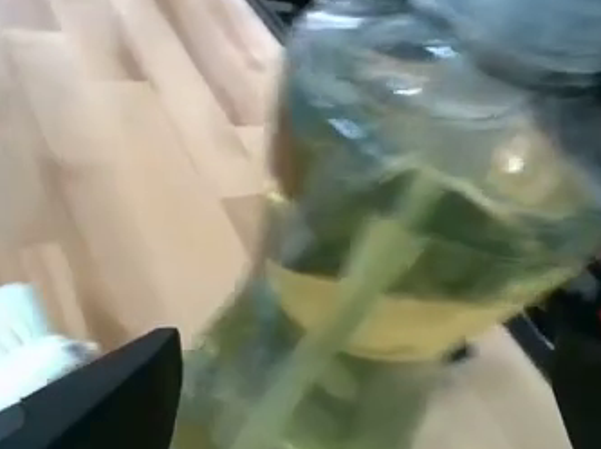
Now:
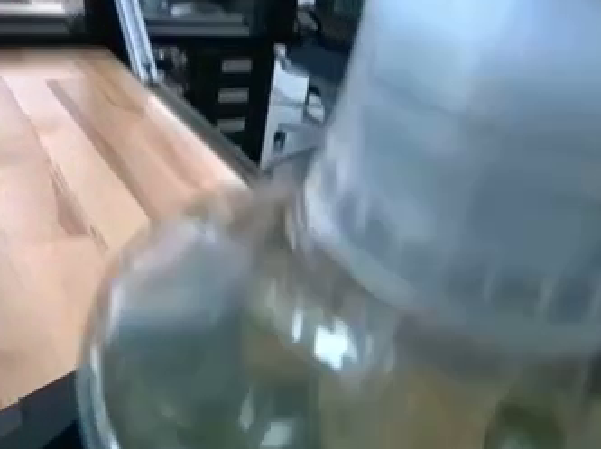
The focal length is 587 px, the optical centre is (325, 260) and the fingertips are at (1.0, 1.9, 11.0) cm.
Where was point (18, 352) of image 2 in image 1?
[83, 168]
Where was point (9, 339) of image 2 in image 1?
[76, 157]
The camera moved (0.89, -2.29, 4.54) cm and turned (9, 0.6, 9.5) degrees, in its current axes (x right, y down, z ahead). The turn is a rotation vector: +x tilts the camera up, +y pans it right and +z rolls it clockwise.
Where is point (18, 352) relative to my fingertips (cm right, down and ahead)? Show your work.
In image 1: (83, 168)
Lens distortion: small
With the camera's turn undone = (83, 168) rotated by (-9, -0.6, -9.5) degrees = (73, 302)
Disparity in x = 73 - 18 = 55 px
Pixels from centre = 73 - 325 = -252 px
Depth = (focal length * move right - pixels from centre * move ahead) / disparity = (587 * 0.89 - (-252) * 4.54) / 55 = (522.43 - (-1144.08)) / 55 = 1666.51 / 55 = 30.3 cm
Right of the camera = (x - centre x) * depth / focal length = (18 - 325) * 30.3 / 587 = -15.8 cm
Down from the camera = (y - centre y) * depth / focal length = (352 - 260) * 30.3 / 587 = 4.7 cm
Offset = (right, down, depth) - fingertips = (-15.8, 4.7, 30.3) - (1.0, 1.9, 11.0) = (-16.8, 2.8, 19.3) cm
Would closing now pinch that exact spot? no
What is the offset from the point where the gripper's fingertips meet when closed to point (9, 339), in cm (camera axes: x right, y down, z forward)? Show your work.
In image 1: (76, 157)
Lens distortion: small
With the camera's turn undone = (76, 157) rotated by (-9, -0.6, -9.5) degrees = (65, 292)
Disparity in x = 65 - 9 = 56 px
Pixels from centre = 65 - 325 = -260 px
Depth = (focal length * move right - pixels from centre * move ahead) / disparity = (587 * 0.89 - (-260) * 4.54) / 56 = (522.43 - (-1180.4)) / 56 = 1702.83 / 56 = 30.4 cm
Right of the camera: about -16.5 cm
Down from the camera: about 4.2 cm
Offset = (right, down, depth) - fingertips = (-16.5, 4.2, 30.4) - (1.0, 1.9, 11.0) = (-17.5, 2.3, 19.4) cm
Would closing now pinch that exact spot? no
